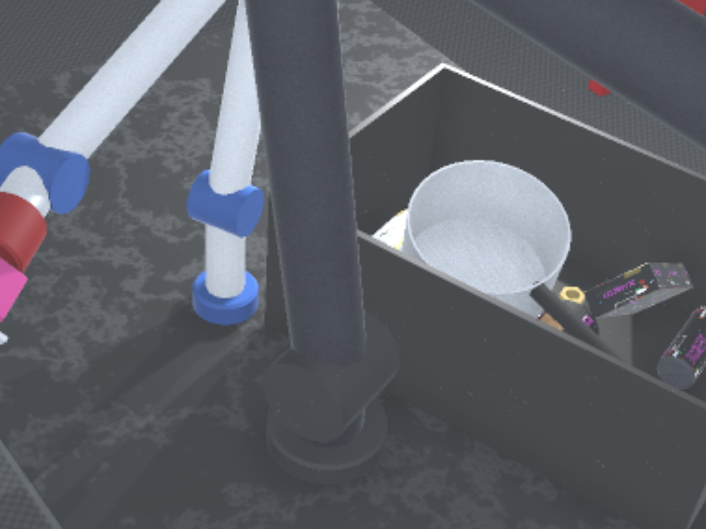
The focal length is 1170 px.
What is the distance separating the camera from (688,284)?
61.59 inches

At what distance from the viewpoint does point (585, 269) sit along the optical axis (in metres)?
1.692

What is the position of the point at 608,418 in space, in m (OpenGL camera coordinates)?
(0.284, -0.171, -1.282)

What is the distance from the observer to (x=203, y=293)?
1546 mm

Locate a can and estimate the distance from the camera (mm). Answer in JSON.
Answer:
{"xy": [693, 347], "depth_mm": 1504}

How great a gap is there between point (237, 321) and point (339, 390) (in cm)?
31.7

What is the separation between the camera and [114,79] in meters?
1.240

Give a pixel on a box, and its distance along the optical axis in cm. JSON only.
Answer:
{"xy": [638, 289], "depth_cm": 143.0}

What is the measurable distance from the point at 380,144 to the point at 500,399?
41.9 centimetres

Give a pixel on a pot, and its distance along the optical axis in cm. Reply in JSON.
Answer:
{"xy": [496, 237], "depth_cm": 152.9}

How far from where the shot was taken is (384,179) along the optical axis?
65.40 inches

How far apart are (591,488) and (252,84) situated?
2.027 feet

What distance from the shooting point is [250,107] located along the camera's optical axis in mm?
1397

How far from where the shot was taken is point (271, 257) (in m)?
1.480

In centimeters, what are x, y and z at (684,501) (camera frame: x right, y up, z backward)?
(37.0, -26.6, -127.9)

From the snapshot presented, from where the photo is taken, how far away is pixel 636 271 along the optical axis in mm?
1431
